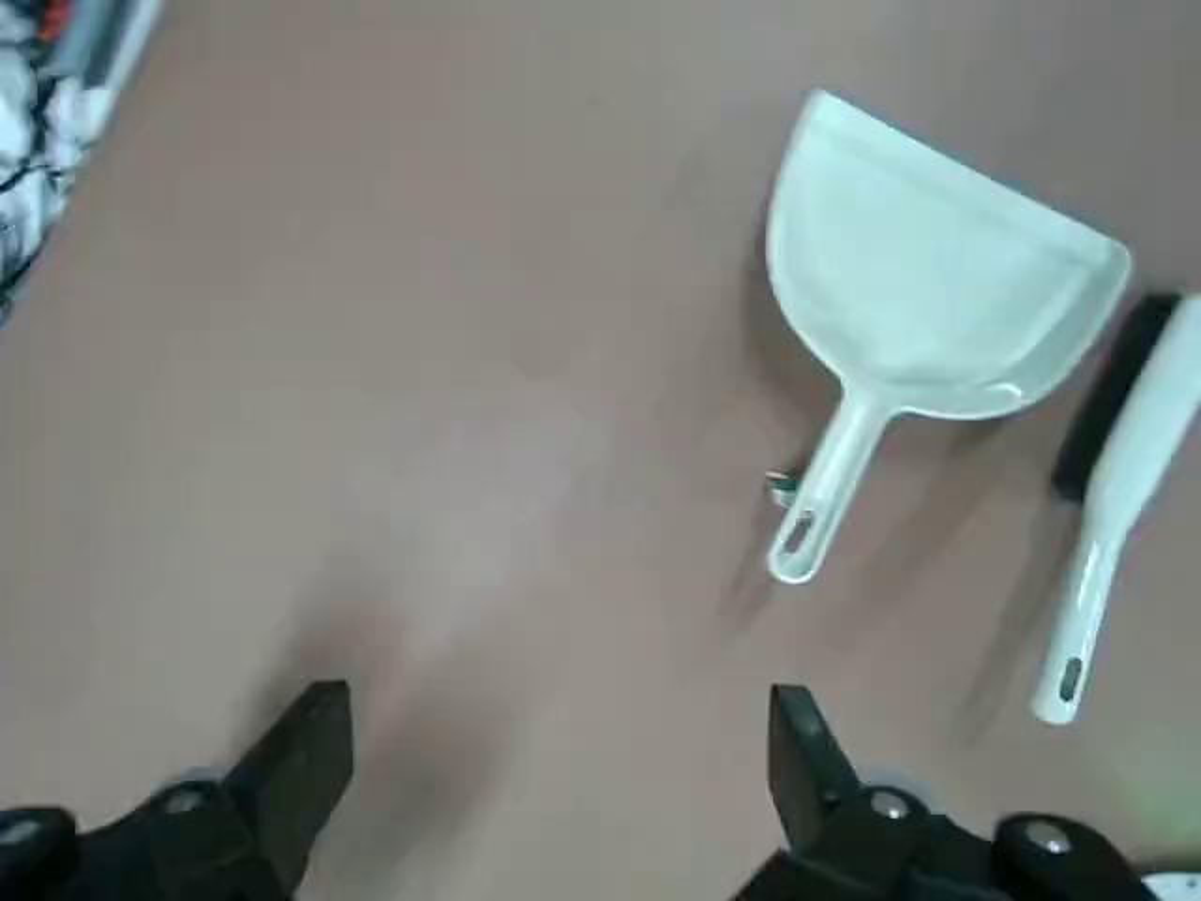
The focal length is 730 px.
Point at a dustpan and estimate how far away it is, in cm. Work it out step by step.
Position in the image: (948, 295)
Endpoints: (772, 573), (978, 172)
Size in the image = √((978 − 772)² + (573 − 172)²) = 451 px
Physical size ≈ 29.9 cm
Distance = focal length × physical size ÷ size in the image = 730 × 29.9 ÷ 451 = 48.4 cm
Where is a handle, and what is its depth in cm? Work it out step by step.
Position in the image: (852, 436)
Endpoints: (783, 581), (869, 400)
Size in the image = √((869 − 783)² + (581 − 400)²) = 200 px
Physical size ≈ 12.8 cm
Distance = focal length × physical size ÷ size in the image = 730 × 12.8 ÷ 200 = 46.7 cm
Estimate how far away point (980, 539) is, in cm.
51.9
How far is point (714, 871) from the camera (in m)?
0.57
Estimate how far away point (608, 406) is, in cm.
52.2
